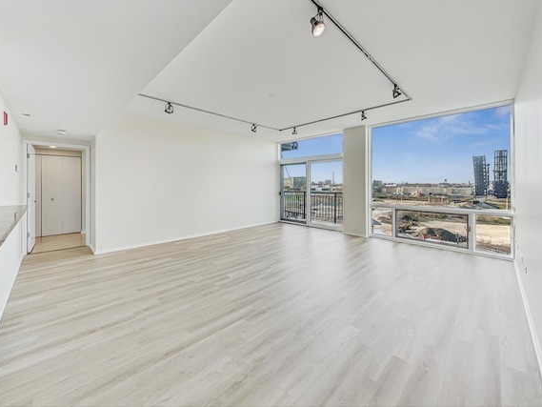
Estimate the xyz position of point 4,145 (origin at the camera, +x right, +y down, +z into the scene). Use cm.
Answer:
(-301, -65, 265)

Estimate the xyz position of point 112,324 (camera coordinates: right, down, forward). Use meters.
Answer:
(-1.42, 1.09, 2.12)

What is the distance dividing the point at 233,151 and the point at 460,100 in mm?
4883

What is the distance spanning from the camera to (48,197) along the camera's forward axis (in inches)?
233

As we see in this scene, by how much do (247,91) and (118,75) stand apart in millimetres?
1807

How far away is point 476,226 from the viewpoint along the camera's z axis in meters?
4.28

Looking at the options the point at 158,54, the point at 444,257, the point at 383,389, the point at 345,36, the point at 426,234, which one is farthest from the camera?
the point at 426,234

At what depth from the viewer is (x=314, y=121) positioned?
5.20 metres

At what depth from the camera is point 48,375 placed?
5.09 ft

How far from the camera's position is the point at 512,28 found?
6.98 ft

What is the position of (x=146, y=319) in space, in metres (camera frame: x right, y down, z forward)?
(-1.16, 1.08, 2.19)

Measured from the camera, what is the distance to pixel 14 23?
141cm

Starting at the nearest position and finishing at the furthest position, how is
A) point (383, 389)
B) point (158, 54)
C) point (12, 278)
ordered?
point (383, 389), point (158, 54), point (12, 278)

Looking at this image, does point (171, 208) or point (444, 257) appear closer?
point (444, 257)

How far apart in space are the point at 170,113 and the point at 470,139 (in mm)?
5581

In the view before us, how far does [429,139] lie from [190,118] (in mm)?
4926

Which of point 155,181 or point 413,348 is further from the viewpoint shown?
point 155,181

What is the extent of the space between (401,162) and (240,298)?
4.57m

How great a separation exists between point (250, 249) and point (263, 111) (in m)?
2.66

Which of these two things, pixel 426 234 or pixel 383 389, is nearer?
pixel 383 389

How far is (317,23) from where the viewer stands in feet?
6.25

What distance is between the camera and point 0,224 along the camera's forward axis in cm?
120

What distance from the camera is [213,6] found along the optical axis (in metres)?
1.32
